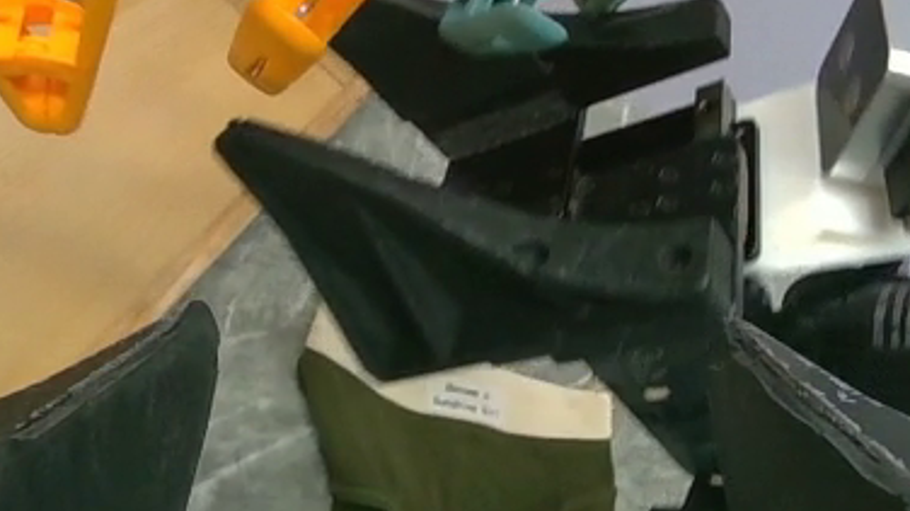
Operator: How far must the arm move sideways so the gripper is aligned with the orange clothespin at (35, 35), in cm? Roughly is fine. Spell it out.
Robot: seven centimetres left
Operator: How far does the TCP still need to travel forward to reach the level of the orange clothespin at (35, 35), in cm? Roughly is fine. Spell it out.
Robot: four centimetres
